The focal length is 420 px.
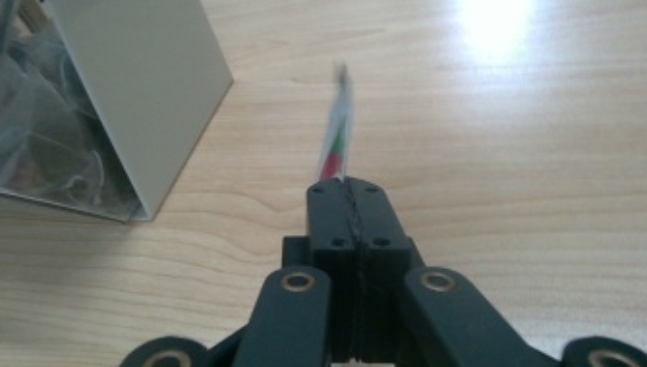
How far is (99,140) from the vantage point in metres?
0.192

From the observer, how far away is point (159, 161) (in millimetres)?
219

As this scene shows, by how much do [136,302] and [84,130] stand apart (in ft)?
0.267

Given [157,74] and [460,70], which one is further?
[460,70]

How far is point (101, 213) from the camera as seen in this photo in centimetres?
19.9

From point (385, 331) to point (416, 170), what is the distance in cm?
12.9

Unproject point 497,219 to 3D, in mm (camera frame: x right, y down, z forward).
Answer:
(70, 15, 172)

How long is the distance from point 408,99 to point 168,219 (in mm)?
144

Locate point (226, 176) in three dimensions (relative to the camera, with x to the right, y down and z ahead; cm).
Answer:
(-5.3, -0.4, 22.6)

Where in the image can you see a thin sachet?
(337, 140)

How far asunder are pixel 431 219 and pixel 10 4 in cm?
18.2

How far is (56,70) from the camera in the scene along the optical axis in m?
0.175

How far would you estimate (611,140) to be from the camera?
18.6cm

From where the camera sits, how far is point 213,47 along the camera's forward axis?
27.0 cm

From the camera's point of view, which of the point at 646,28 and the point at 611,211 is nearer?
the point at 611,211

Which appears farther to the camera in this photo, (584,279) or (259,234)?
(259,234)

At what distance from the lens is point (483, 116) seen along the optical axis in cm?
21.4

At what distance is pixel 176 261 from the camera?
193 mm
